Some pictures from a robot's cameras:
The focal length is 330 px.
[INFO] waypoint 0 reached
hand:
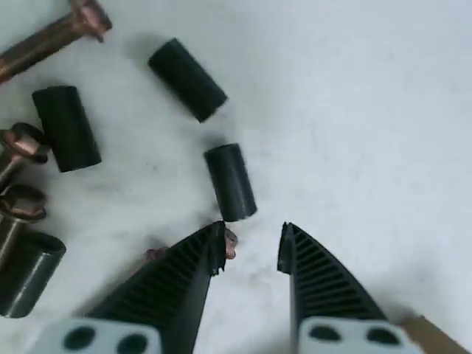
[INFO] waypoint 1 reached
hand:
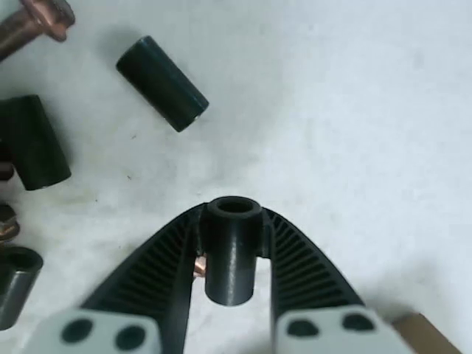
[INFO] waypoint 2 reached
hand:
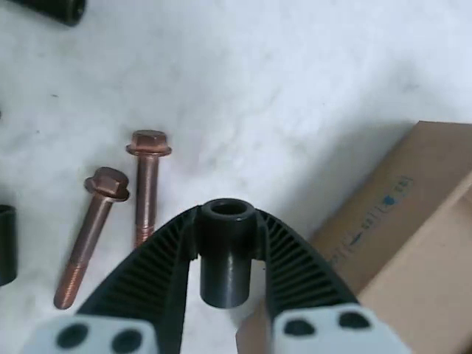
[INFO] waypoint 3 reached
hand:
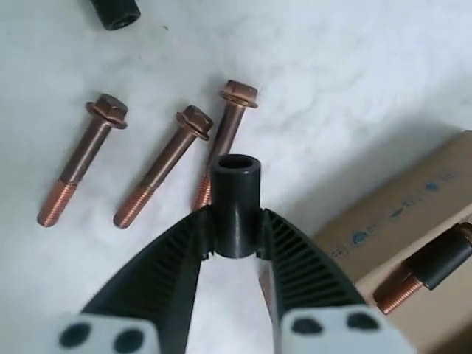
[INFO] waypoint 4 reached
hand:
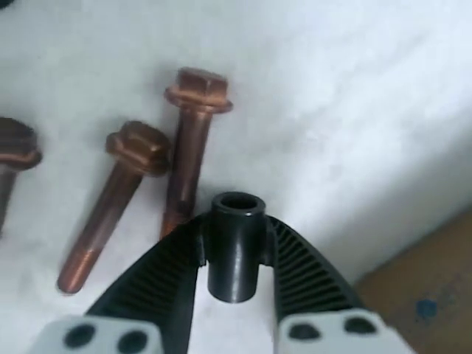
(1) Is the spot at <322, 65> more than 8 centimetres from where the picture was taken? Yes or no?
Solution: Yes
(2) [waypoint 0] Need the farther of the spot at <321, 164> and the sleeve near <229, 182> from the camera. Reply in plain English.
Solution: In terms of distance to the camera, between the spot at <321, 164> and the sleeve near <229, 182> the larger belongs to the spot at <321, 164>.
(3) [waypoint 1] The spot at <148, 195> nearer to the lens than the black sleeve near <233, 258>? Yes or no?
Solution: No
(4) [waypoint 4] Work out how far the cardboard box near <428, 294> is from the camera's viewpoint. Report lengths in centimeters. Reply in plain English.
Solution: The camera is separated from the cardboard box near <428, 294> by 11.3 centimetres.
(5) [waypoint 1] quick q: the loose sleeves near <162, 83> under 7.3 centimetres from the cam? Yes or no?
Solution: No
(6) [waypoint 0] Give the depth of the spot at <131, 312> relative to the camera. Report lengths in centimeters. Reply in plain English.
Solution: Along the camera's viewing axis, the spot at <131, 312> is 8.3 centimetres out.
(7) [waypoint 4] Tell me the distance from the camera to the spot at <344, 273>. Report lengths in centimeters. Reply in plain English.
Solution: The camera's distance to the spot at <344, 273> comes out to 13.8 centimetres.
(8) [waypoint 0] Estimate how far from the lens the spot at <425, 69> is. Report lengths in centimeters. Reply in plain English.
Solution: The range from the camera to the spot at <425, 69> is 17.9 centimetres.
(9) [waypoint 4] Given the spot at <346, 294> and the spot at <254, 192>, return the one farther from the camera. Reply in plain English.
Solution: Given the spot at <346, 294> and the spot at <254, 192>, the farther one from the lens is the spot at <254, 192>.
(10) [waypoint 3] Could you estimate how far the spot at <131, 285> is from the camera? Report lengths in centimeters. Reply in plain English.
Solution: From where the picture was taken, the spot at <131, 285> is about 9.1 centimetres away.
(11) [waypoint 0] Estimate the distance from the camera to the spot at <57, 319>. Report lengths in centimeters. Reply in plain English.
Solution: The estimated depth of the spot at <57, 319> from the camera is 16.4 centimetres.
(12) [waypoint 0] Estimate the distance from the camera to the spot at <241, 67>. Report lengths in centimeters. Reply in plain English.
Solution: The spot at <241, 67> appears at a camera distance of 15.9 centimetres.
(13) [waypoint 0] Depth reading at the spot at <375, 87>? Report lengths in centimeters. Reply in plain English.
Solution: The distance between the lens and the spot at <375, 87> is 17.5 centimetres.
